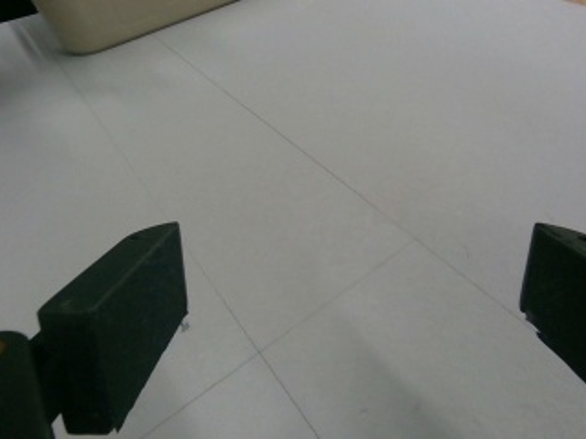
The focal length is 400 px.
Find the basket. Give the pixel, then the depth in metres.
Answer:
[112, 22], 0.393 metres

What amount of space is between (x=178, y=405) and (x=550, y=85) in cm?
29.9

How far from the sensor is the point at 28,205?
10.19 inches

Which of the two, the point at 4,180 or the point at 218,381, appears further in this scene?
the point at 4,180

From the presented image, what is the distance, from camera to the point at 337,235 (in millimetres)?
206

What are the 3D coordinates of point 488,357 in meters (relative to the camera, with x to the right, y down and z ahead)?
(0.077, 0.055, 0.152)

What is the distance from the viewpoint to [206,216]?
229 millimetres

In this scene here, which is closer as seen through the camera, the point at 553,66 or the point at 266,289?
the point at 266,289

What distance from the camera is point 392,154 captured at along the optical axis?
24.1 cm

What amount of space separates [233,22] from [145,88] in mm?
129

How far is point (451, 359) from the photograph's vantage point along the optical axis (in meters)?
0.15

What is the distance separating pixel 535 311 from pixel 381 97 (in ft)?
0.73

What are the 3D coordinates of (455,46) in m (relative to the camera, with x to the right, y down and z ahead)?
(0.133, -0.142, 0.318)

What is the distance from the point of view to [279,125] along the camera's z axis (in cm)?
27.8

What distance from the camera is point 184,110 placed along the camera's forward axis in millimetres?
308

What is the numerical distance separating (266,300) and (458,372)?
0.09m

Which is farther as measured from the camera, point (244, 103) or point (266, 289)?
point (244, 103)

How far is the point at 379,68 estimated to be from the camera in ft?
1.02
